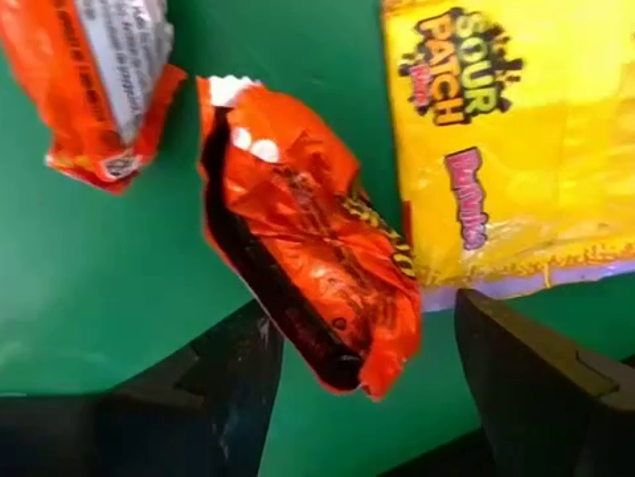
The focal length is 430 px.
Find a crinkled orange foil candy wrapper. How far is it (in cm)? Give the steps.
Location: (312, 270)
Edge pixels: (240, 277), (360, 182)
Size in pixels = √((360 − 240)² + (277 − 182)²) = 153 px
Real size ≈ 3.1 cm
Distance = focal length × real size ÷ size in pixels = 430 × 3.1 ÷ 153 = 8.7 cm
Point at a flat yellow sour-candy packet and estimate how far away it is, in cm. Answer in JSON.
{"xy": [560, 133], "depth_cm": 9.2}
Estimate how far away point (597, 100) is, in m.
0.09
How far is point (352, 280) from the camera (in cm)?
8.6
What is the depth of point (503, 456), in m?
0.08
